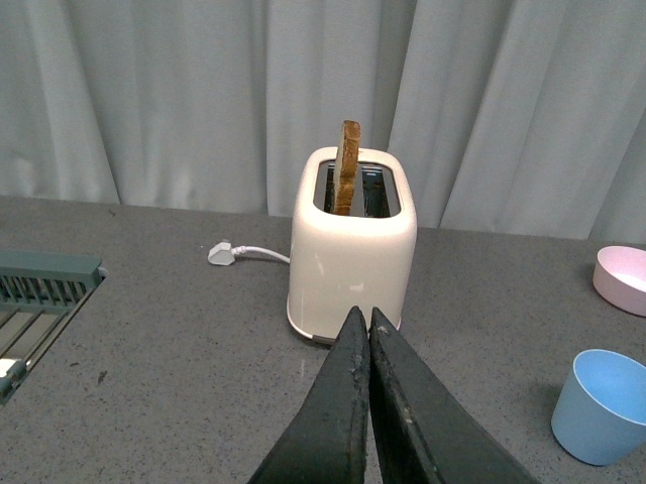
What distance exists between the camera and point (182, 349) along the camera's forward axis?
1.501ft

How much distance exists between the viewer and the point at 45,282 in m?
0.563

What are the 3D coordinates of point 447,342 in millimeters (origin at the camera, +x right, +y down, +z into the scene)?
(152, 115, 490)

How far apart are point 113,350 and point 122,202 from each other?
37.9cm

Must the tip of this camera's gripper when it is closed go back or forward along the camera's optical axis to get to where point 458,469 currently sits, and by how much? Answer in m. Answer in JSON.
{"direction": "back", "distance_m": 0.045}

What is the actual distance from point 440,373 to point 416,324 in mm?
78

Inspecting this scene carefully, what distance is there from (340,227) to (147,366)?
0.260 metres

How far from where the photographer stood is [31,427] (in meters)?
0.372

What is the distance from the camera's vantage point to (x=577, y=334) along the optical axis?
20.33 inches

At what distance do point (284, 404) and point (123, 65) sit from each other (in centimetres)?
55.6

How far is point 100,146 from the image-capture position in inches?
26.62

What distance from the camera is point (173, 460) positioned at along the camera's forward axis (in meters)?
0.352

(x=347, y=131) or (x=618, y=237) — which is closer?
(x=347, y=131)

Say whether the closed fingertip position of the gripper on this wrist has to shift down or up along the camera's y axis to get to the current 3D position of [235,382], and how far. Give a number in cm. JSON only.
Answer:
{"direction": "down", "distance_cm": 12.3}

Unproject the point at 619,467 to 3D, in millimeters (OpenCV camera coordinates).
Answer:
(276, 204, 371)

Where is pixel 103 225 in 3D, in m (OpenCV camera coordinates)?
(-0.369, -0.038, 0.674)

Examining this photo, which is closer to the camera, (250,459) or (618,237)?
(250,459)

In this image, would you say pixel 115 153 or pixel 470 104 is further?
pixel 115 153

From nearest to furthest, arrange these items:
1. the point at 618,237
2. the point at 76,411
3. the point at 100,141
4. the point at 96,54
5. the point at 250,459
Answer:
1. the point at 250,459
2. the point at 76,411
3. the point at 96,54
4. the point at 100,141
5. the point at 618,237

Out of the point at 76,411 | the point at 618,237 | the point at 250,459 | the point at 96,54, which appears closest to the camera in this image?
the point at 250,459

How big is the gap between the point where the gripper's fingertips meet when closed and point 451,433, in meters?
0.042

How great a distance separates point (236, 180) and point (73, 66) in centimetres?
29.3

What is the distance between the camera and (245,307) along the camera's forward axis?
0.522 metres

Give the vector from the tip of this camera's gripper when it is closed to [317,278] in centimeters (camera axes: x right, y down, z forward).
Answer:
(-1.5, 1.3, 31.5)

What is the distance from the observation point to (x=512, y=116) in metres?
0.598

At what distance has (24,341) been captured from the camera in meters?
0.505

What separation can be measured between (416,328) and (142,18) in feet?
1.896
